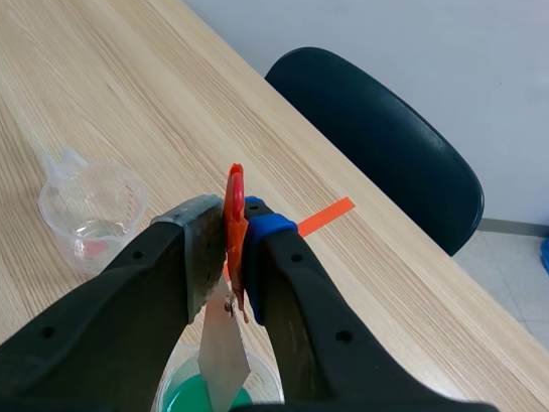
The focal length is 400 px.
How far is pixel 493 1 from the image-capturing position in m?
0.91

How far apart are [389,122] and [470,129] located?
2.444 feet

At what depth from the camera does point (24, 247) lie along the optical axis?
39.8cm

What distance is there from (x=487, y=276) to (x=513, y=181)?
0.39m

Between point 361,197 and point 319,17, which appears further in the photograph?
point 319,17

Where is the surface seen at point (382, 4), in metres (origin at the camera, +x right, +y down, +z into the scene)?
(0.246, -0.461, 0.894)

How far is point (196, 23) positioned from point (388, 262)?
57.0 centimetres

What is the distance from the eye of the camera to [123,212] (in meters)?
0.46

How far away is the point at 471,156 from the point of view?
1326 mm

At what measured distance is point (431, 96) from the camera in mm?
1113

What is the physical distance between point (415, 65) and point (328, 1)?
30.5 centimetres

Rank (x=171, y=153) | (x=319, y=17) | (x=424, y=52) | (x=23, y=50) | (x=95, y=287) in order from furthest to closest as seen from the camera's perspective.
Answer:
1. (x=424, y=52)
2. (x=319, y=17)
3. (x=23, y=50)
4. (x=171, y=153)
5. (x=95, y=287)

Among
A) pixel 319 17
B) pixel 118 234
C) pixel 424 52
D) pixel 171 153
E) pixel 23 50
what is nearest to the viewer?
pixel 118 234

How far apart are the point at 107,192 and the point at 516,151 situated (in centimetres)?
135.6

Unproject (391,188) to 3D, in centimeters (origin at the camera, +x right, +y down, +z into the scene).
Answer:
(18.4, -2.7, 62.4)

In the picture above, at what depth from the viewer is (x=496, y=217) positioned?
64.31 inches

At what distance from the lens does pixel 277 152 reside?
0.59 m

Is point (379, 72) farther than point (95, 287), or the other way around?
point (379, 72)

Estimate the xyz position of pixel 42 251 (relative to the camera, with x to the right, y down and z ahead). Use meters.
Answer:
(-0.240, 0.047, 0.401)

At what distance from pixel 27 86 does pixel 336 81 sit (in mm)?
467

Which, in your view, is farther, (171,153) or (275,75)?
(275,75)

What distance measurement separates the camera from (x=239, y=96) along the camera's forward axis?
64.8 centimetres

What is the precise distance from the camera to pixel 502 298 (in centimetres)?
153.0
